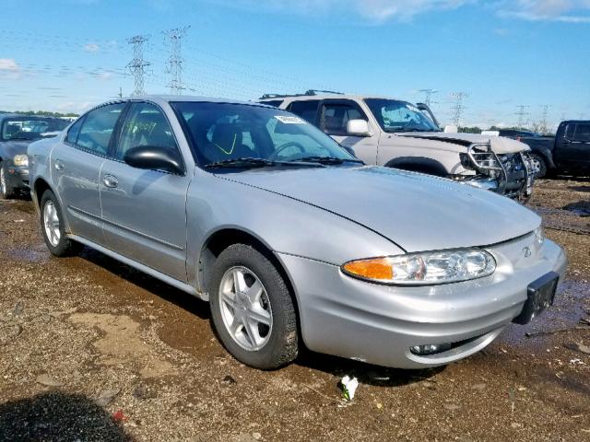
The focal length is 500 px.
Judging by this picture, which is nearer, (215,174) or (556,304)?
(215,174)

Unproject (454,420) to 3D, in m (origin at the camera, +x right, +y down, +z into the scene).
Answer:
(0.76, 0.96, 2.42)

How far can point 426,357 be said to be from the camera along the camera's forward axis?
237 cm

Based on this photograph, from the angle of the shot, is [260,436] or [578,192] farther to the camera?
[578,192]

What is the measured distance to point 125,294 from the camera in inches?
159

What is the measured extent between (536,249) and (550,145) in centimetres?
1404

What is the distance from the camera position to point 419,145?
20.1 ft

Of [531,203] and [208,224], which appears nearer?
[208,224]

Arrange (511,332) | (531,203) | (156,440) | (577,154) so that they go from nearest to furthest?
(156,440), (511,332), (531,203), (577,154)

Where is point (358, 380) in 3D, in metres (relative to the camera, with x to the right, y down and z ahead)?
(0.34, 0.87, 2.75)

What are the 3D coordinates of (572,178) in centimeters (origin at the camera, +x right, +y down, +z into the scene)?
(875, -135, 1586)

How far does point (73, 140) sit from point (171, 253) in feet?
6.72

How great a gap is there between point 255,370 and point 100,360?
0.90 m

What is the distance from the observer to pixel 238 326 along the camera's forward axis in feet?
9.71

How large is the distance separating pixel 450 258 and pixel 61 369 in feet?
7.08

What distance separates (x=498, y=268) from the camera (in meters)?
2.49

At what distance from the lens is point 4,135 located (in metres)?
9.20

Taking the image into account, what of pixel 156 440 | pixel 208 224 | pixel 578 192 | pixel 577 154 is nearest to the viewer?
pixel 156 440

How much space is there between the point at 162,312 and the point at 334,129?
14.1ft

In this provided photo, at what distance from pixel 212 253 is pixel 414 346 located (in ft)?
4.51

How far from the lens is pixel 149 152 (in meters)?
3.12

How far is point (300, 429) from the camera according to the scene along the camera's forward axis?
90.9 inches

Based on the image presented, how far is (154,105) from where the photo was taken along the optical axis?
3742 millimetres
